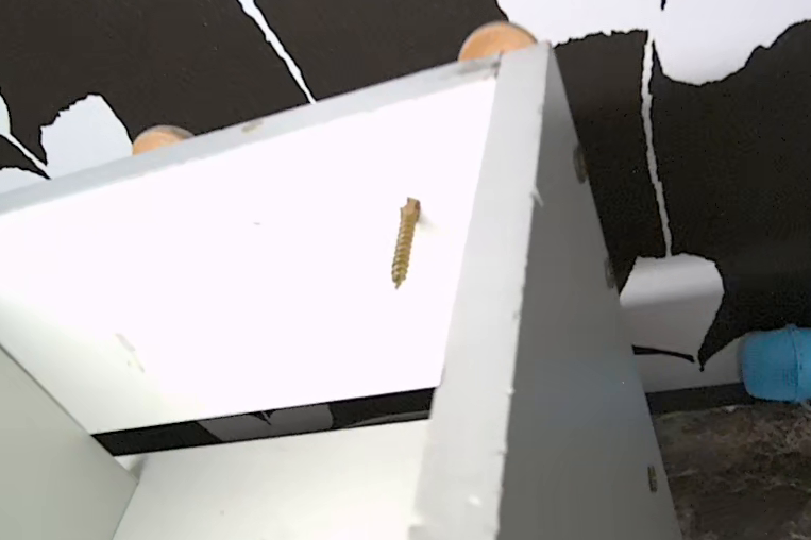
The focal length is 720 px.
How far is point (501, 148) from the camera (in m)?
0.120
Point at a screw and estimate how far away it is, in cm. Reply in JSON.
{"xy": [411, 207], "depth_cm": 16.4}
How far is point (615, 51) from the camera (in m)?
0.375
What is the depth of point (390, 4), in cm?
37.0
